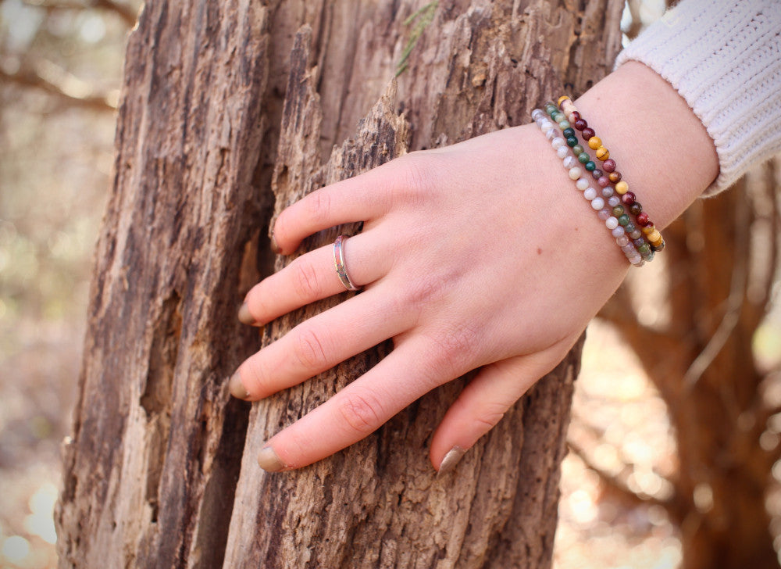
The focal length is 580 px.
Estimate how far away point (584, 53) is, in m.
0.245
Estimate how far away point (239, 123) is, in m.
0.232
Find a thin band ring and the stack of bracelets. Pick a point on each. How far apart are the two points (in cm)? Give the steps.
Thin band ring: pixel (342, 263), depth ≈ 18.0 cm
Stack of bracelets: pixel (605, 180), depth ≈ 18.2 cm
Difference in the image plane ≈ 8.7 cm
Depth difference = 18.2 − 18.0 = 0.2 cm
Total distance = √(difference in the image plane² + depth difference²) = √(8.7² + 0.2²) = 8.7 cm
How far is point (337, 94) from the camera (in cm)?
25.1
